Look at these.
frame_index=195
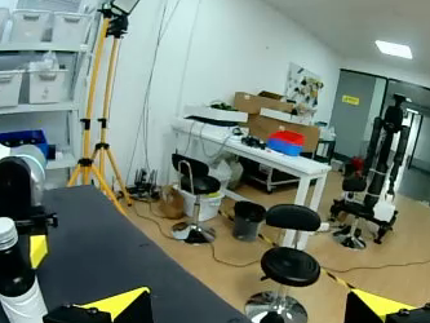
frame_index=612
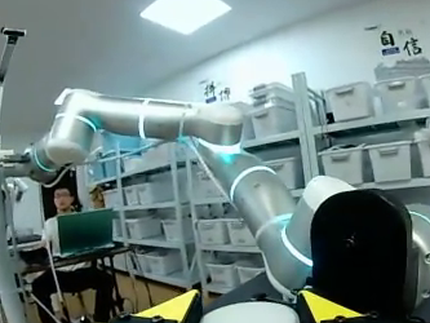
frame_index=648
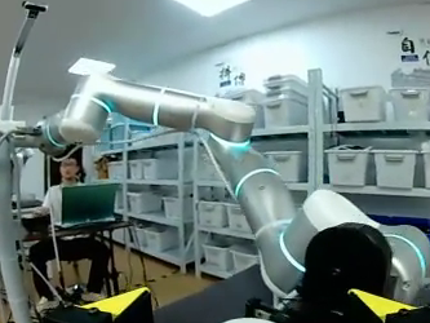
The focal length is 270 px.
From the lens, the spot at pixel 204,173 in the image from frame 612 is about 7.8 feet away.
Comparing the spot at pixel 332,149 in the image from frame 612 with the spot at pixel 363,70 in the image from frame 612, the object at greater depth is the spot at pixel 363,70 in the image from frame 612.
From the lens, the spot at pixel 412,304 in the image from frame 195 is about 4.6 feet away.
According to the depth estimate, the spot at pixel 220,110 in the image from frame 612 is 2.1 feet from the camera.
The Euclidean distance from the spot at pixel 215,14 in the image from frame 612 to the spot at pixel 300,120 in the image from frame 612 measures 4.3 feet.
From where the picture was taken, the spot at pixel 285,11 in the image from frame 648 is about 7.5 feet away.
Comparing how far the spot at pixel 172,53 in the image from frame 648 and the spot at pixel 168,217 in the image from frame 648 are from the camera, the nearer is the spot at pixel 168,217 in the image from frame 648.
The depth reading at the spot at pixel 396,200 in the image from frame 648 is 5.7 feet.
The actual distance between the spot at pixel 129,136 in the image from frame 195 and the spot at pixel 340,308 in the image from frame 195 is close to 7.8 feet.
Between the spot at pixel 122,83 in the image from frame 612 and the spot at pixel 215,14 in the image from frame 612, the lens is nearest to the spot at pixel 215,14 in the image from frame 612.
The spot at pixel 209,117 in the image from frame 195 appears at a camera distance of 8.0 feet.
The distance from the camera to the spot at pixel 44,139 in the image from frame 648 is 2.7 feet.
